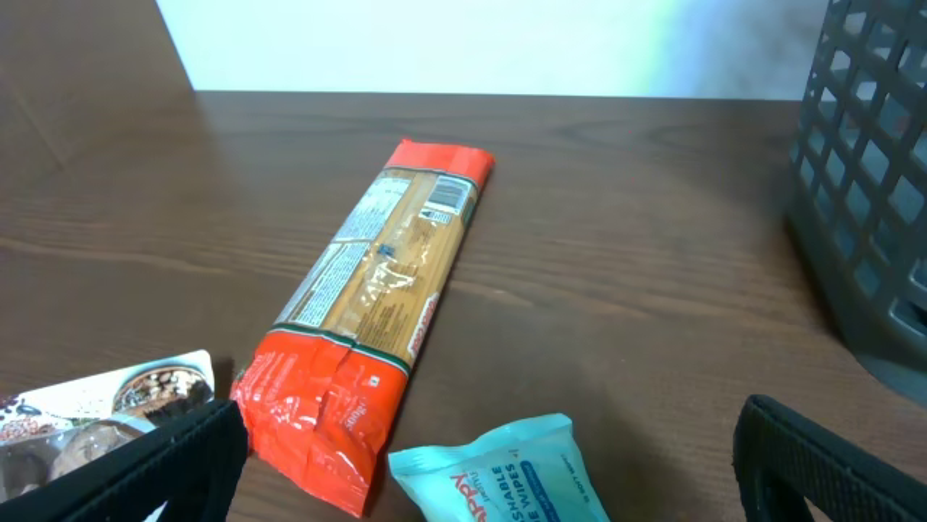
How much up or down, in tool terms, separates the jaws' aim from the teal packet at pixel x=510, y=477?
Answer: Seen from the wrist camera, the teal packet at pixel x=510, y=477 sits off the gripper axis vertically, at 3.2 inches down.
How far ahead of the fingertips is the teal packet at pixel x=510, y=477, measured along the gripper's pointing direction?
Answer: Along the tool axis, the teal packet at pixel x=510, y=477 sits beyond the tool tip by 2.2 inches.
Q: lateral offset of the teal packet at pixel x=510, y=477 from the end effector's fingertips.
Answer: The off-center distance of the teal packet at pixel x=510, y=477 from the gripper centerline is 0.7 inches to the right.
